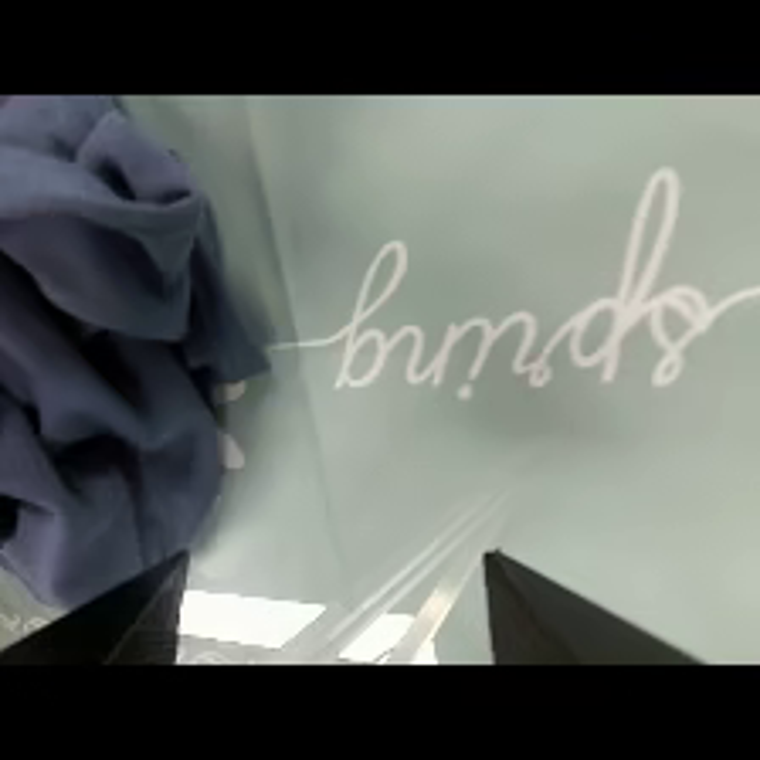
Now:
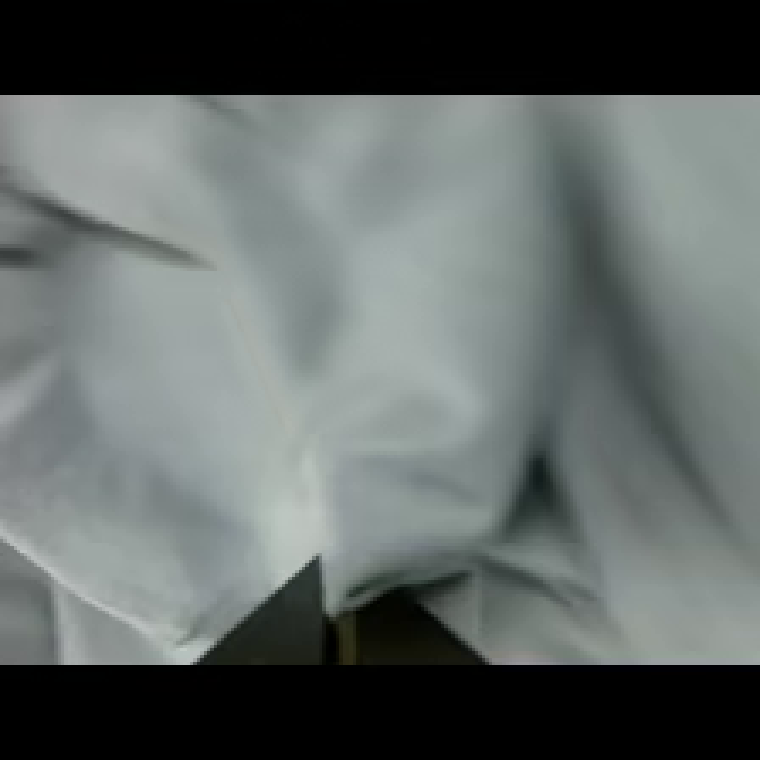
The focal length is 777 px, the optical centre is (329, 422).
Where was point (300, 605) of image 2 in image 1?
on the gripper
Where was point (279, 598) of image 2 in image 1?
on the gripper
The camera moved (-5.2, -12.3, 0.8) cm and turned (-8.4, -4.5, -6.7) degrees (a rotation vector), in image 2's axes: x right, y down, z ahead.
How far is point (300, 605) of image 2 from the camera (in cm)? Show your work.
In image 1: it moves with the camera, so can't triangulate
Depth ≈ 15.8 cm
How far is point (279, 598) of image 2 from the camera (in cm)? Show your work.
In image 1: it moves with the camera, so can't triangulate
Depth ≈ 16.1 cm
